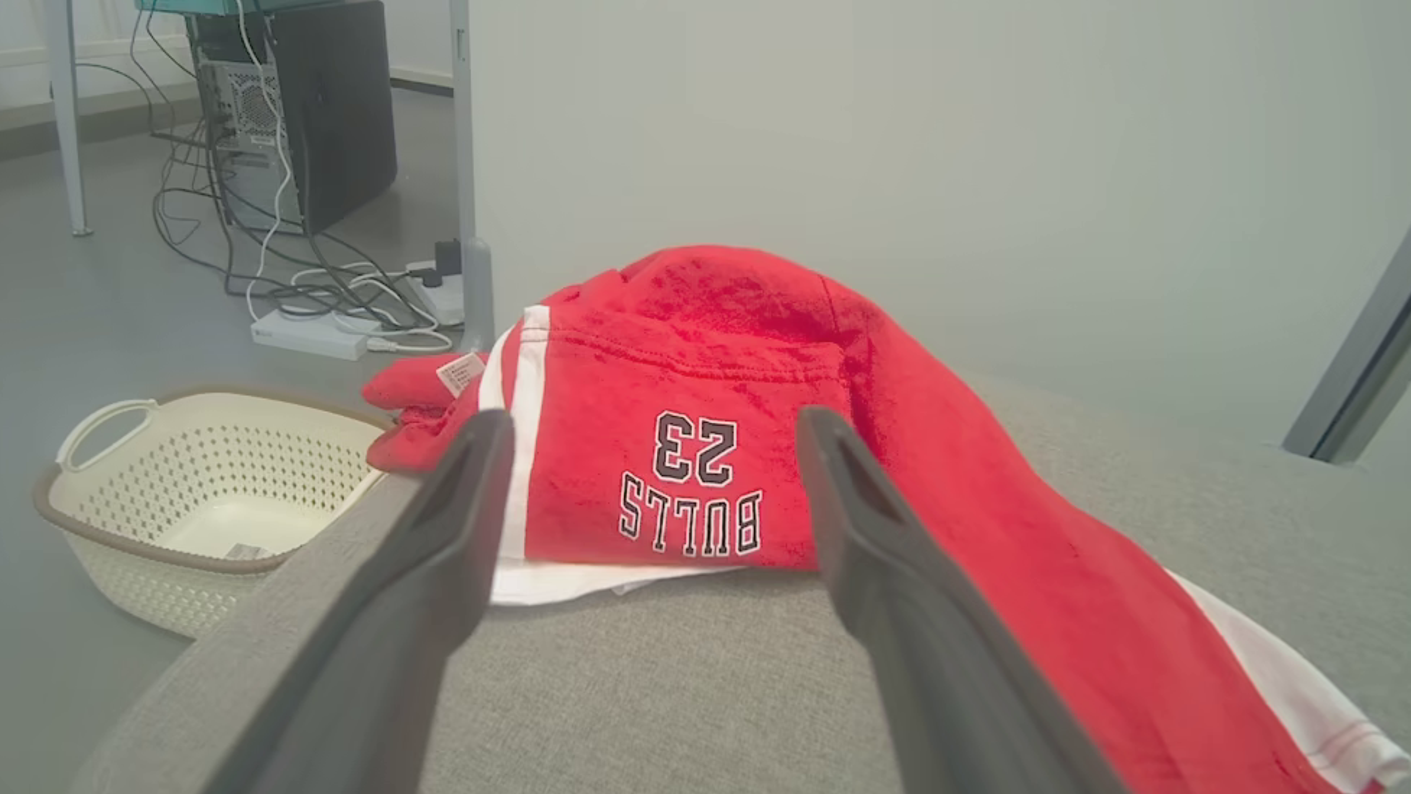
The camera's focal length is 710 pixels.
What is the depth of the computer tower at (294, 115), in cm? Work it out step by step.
True size ≈ 42.2 cm
Endpoints: (285, 8), (305, 227)
Size in the image = sqrt((305 - 285)^2 + (227 - 8)^2) = 220 px
Depth = focal length * true size / size in the image = 710 * 42.2 / 220 = 136.2 cm
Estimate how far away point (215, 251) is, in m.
1.528
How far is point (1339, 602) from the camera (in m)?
0.309
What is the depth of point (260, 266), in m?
1.473
